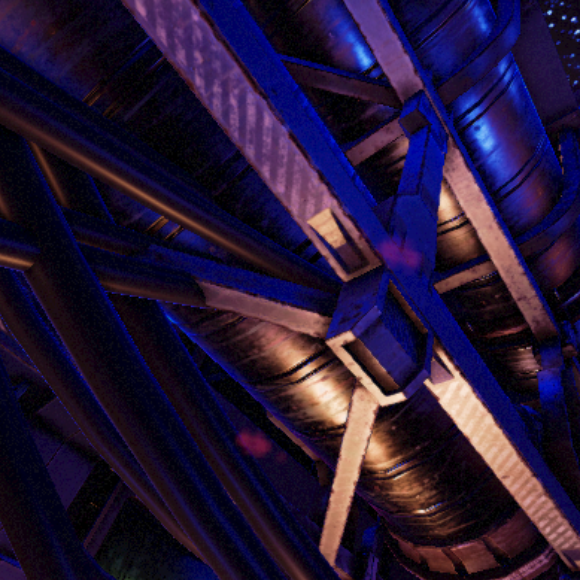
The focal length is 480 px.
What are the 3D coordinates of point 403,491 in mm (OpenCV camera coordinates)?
(747, 1328, 2941)

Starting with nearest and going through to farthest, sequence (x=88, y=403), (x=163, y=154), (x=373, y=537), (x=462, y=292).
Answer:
(x=163, y=154)
(x=88, y=403)
(x=373, y=537)
(x=462, y=292)

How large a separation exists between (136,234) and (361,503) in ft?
26.5

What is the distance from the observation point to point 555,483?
251cm

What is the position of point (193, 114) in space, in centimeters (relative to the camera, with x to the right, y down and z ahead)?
(-38, -69, 208)

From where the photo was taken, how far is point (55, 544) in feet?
4.88

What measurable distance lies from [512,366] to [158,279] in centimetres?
471

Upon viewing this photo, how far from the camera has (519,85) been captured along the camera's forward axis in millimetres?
4268

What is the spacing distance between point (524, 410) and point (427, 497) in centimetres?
125

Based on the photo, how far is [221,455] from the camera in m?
1.92

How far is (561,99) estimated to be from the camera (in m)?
5.22

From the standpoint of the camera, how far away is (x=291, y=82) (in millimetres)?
2467

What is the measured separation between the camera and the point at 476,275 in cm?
450

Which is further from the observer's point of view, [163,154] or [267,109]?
[163,154]

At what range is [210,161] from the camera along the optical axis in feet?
6.98

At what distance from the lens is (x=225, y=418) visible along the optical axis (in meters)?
1.98

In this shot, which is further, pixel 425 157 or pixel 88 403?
pixel 425 157

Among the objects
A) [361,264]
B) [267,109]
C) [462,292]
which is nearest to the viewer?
[267,109]

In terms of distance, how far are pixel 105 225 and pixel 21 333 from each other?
0.97 meters

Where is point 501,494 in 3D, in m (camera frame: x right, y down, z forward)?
(1.46, 1.41, 3.05)

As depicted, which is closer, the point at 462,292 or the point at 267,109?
the point at 267,109

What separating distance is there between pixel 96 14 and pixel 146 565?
5677mm

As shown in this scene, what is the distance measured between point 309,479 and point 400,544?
361cm
